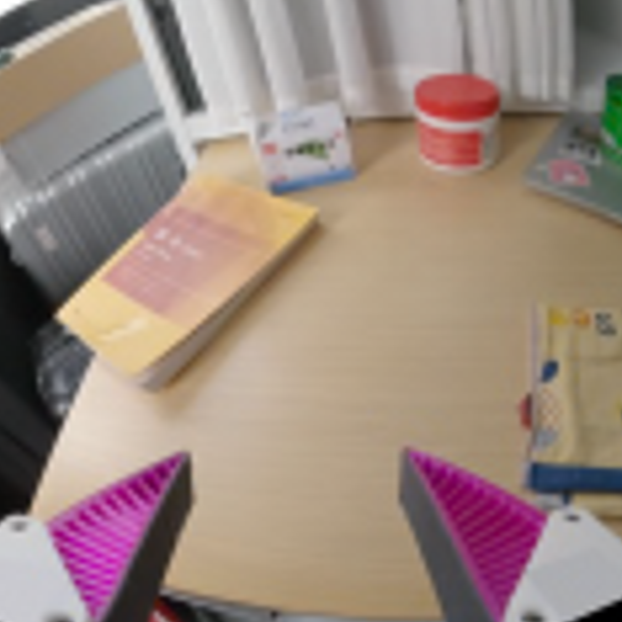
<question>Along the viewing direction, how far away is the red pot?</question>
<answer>Approximately 0.437 meters.</answer>
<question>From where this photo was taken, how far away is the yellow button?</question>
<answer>Yellow button not visible.</answer>
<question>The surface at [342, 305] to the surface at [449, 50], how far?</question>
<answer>Approximately 0.353 meters.</answer>
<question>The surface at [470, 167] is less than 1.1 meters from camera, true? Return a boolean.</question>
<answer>True</answer>
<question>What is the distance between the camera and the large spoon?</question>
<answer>Not visible.</answer>
